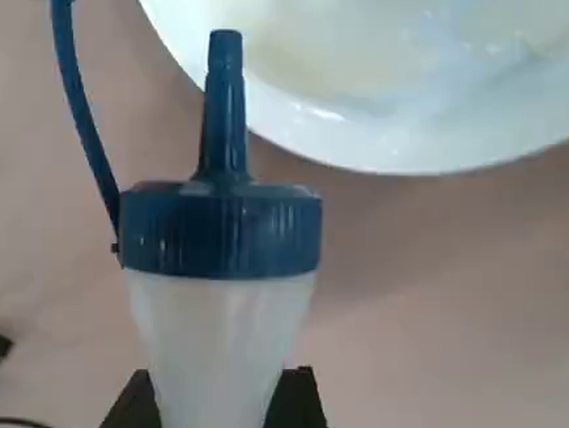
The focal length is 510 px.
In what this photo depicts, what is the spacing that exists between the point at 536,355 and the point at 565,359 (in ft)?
0.061

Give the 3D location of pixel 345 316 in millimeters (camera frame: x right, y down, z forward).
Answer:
(37, 62, 305)

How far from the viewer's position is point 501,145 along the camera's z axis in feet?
0.614

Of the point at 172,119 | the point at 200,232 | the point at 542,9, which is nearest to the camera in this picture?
the point at 200,232

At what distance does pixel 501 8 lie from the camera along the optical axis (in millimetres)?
173

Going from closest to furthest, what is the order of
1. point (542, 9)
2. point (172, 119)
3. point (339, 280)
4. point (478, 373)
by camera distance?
point (542, 9)
point (172, 119)
point (339, 280)
point (478, 373)

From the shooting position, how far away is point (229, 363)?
104 millimetres

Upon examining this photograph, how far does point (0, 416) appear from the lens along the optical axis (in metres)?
0.456

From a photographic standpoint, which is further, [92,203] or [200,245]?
[92,203]

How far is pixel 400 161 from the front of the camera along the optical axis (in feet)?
0.641

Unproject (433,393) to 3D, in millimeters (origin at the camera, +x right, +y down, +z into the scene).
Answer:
(107, 129, 364)

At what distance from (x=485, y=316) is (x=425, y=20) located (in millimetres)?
184

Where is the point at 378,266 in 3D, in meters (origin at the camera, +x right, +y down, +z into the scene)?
(0.049, 0.028, 0.271)

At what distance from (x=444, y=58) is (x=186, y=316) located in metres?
0.137

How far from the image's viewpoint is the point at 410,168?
19.5 cm

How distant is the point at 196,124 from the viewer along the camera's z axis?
21.5cm

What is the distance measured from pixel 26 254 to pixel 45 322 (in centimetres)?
7.4

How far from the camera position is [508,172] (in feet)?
0.730

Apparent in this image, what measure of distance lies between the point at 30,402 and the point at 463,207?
40.3 centimetres

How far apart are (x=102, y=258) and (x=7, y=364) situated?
7.07 inches

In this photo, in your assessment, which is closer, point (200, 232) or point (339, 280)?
point (200, 232)

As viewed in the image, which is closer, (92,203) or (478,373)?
(92,203)

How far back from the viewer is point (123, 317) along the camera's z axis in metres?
0.323
